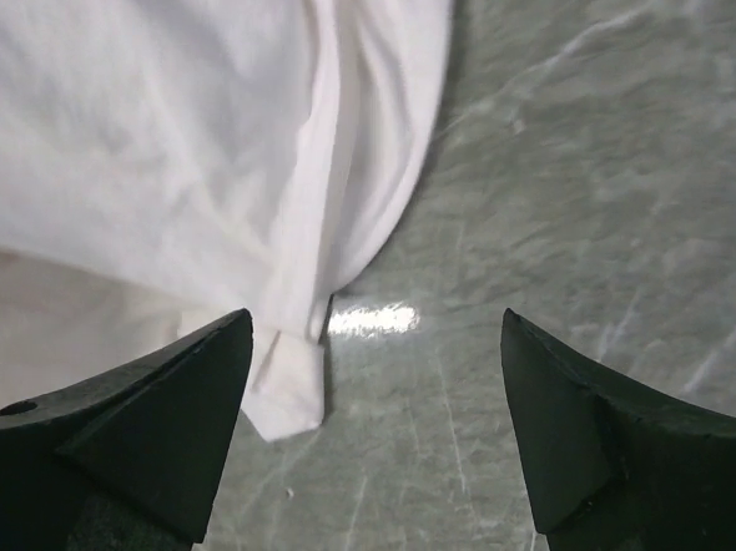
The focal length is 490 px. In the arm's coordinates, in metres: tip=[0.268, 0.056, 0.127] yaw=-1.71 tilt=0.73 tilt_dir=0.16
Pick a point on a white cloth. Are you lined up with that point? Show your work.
White cloth: pixel (205, 132)
Spot straight below the gripper: (442, 257)
Offset right in the picture: about -0.102 m
Offset up in the picture: about 0.063 m
Picture right, in the arm's axes = (cos(yaw), sin(yaw)) = (cos(-1.71), sin(-1.71)) = (-0.139, -0.990)
Picture up, in the arm's axes = (-sin(yaw), cos(yaw)) = (0.990, -0.139)
Move = offset right * picture right + offset up * picture up = -0.102 * (-0.139, -0.990) + 0.063 * (0.990, -0.139) = (0.077, 0.092) m
Goal = tip + move = (0.268, 0.056) + (0.077, 0.092) = (0.345, 0.148) m
Distance to move = sqrt(0.077^2 + 0.092^2) = 0.120 m
Lined up (within 0.02 m)? 0.120 >= 0.02, so no
